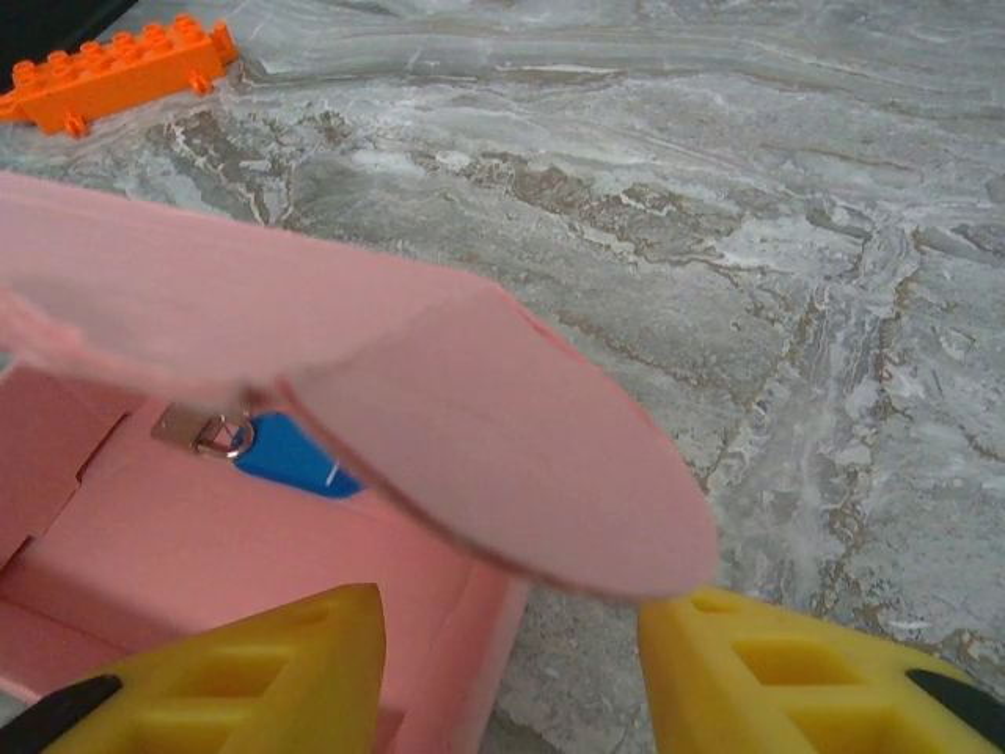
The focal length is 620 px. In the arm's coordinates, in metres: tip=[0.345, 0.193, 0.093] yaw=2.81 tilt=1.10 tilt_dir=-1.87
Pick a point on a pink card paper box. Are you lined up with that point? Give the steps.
Pink card paper box: at (168, 545)
Where the gripper would land if lowered vertically: (531, 701)
Error right in the picture: about -0.104 m
Error up in the picture: about 0.041 m
Picture right, in the arm's axes = (cos(yaw), sin(yaw)) = (cos(2.81), sin(2.81)) = (-0.946, 0.326)
Picture up, in the arm's axes = (-sin(yaw), cos(yaw)) = (-0.326, -0.946)
Move = error right * picture right + error up * picture up = -0.104 * (-0.946, 0.326) + 0.041 * (-0.326, -0.946) = (0.085, -0.073) m
Target = tip + move = (0.345, 0.193) + (0.085, -0.073) = (0.430, 0.120) m
Distance to move = sqrt(0.085^2 + (-0.073)^2) = 0.112 m
Lined up (within 0.02 m)? 0.112 >= 0.02, so no
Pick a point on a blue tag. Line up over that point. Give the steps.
Blue tag: at (285, 456)
Where the gripper would land if lowered vertically: (531, 701)
Error right in the picture: about -0.074 m
Error up in the picture: about 0.069 m
Picture right, in the arm's axes = (cos(yaw), sin(yaw)) = (cos(2.81), sin(2.81)) = (-0.946, 0.326)
Picture up, in the arm's axes = (-sin(yaw), cos(yaw)) = (-0.326, -0.946)
Move = error right * picture right + error up * picture up = -0.074 * (-0.946, 0.326) + 0.069 * (-0.326, -0.946) = (0.048, -0.089) m
Target = tip + move = (0.345, 0.193) + (0.048, -0.089) = (0.393, 0.104) m
Distance to move = sqrt(0.048^2 + (-0.089)^2) = 0.101 m
Already lined up (within 0.02 m)? 0.101 >= 0.02, so no
